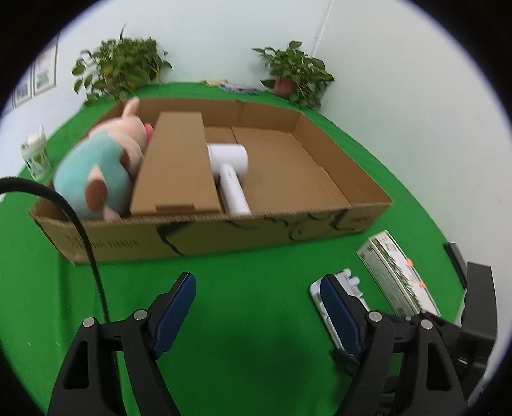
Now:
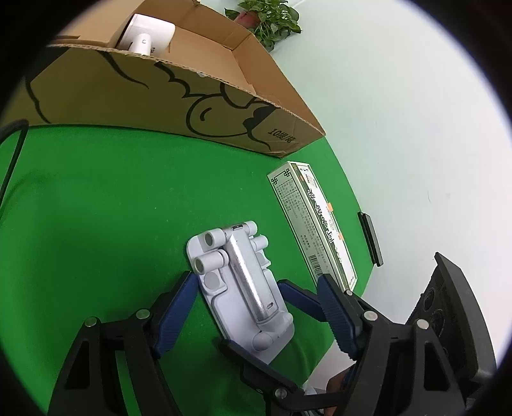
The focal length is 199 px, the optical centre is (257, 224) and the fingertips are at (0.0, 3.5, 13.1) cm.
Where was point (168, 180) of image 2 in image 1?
[287, 282]
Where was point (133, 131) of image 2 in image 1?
[251, 251]
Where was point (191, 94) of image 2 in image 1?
[289, 224]
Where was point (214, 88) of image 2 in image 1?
[304, 217]
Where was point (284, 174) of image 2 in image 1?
[368, 250]
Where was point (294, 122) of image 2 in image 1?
[365, 209]
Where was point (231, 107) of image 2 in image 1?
[318, 221]
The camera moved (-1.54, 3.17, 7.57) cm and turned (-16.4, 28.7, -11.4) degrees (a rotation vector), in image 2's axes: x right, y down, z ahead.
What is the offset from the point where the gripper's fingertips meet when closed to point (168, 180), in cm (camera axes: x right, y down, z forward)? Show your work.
Same point in image 1: (287, 282)
Lens distortion: too large to triangulate
Depth ≈ 13.8 cm
Right of the camera ≈ -6.8 cm
Down from the camera ≈ -3.3 cm
From the fingertips = (right, down, depth) − fingertips = (-6.8, -3.3, 13.8) − (0.0, 3.5, 13.1) = (-6.8, -6.8, 0.7) cm
Between the fingers? no
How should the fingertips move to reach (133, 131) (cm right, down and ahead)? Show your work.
Same point in image 1: (251, 251)
Lens distortion: too large to triangulate
Depth ≈ 12.3 cm
Right of the camera ≈ -10.0 cm
Down from the camera ≈ -7.4 cm
From the fingertips = (right, down, depth) − fingertips = (-10.0, -7.4, 12.3) − (0.0, 3.5, 13.1) = (-10.0, -10.9, -0.8) cm
Between the fingers? no
